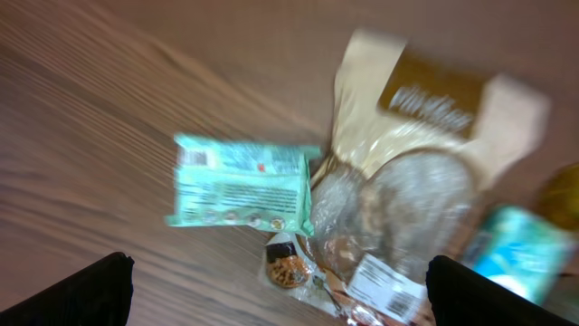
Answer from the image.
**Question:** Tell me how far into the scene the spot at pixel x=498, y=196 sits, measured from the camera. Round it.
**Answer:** approx. 24 cm

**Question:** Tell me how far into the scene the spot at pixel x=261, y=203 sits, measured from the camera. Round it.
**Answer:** approx. 23 cm

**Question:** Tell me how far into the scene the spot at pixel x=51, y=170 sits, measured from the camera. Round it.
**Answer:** approx. 28 cm

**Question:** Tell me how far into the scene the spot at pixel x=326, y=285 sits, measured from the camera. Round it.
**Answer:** approx. 24 cm

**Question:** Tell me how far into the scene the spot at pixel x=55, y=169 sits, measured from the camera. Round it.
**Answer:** approx. 28 cm

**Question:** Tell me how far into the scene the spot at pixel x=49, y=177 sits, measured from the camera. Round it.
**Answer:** approx. 28 cm

